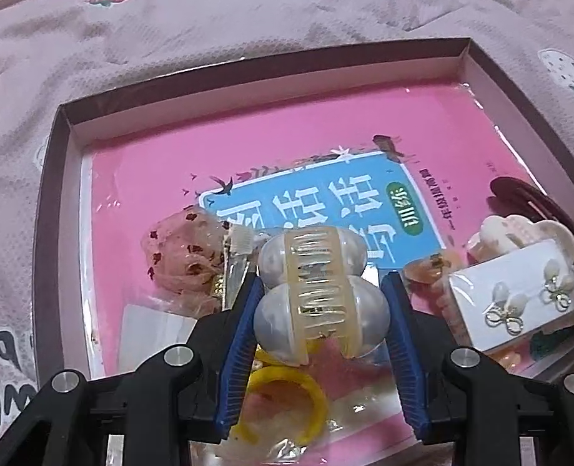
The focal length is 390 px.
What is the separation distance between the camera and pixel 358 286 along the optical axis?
10.4cm

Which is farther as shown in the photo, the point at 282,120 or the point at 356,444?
the point at 282,120

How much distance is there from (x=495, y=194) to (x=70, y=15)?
40.5 centimetres

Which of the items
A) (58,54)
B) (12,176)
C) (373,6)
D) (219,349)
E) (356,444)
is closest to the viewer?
(219,349)

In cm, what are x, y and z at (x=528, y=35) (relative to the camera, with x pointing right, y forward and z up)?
(24.6, 29.8, 19.9)

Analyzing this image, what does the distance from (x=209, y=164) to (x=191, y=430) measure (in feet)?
0.58

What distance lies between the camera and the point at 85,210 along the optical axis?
0.684ft

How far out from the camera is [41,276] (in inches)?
6.07

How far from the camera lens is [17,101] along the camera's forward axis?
0.24 meters

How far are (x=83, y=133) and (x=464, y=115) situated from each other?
0.27 metres

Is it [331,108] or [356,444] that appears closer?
[356,444]

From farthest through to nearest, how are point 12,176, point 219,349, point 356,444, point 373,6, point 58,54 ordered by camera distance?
point 373,6 > point 58,54 > point 12,176 > point 356,444 > point 219,349

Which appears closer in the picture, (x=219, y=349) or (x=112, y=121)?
(x=219, y=349)

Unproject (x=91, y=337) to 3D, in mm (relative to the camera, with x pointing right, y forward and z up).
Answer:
(-100, 173, -55)

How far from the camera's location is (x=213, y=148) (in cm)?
23.1

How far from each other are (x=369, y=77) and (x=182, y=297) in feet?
0.65

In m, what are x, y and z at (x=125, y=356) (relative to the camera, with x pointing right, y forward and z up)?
(-0.068, 0.146, -0.053)

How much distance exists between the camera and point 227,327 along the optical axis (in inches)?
3.75

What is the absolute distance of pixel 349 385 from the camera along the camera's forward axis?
0.542 feet

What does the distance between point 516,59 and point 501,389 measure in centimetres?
32.1

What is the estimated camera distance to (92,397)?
2.91 inches

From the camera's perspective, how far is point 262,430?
0.14 meters

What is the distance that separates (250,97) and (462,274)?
0.17 meters
